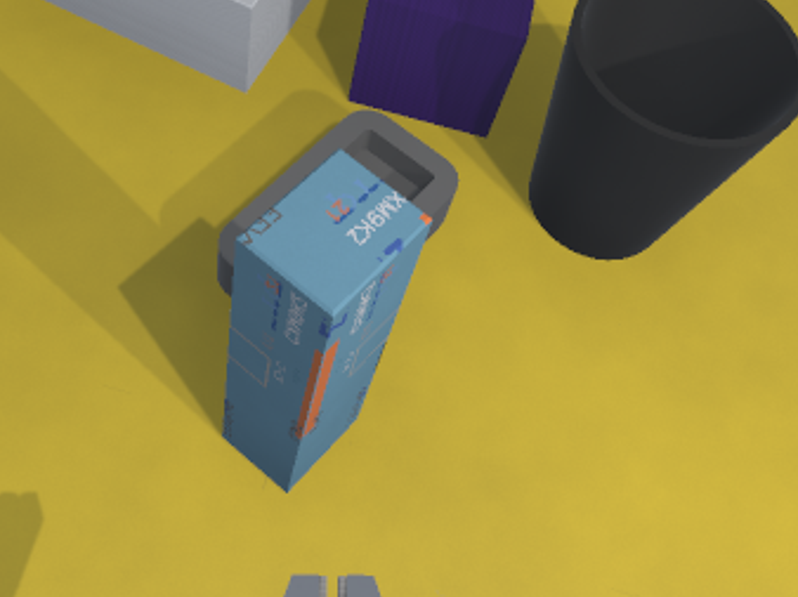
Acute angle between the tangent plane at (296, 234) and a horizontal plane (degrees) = 0
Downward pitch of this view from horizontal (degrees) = 58
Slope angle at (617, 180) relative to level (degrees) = 82
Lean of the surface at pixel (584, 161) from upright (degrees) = 8
